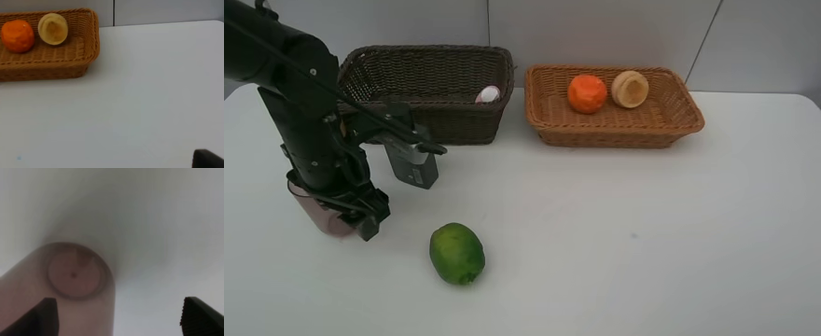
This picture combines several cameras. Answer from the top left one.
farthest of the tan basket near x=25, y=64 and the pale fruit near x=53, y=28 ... The pale fruit.
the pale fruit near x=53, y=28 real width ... 2.5 inches.
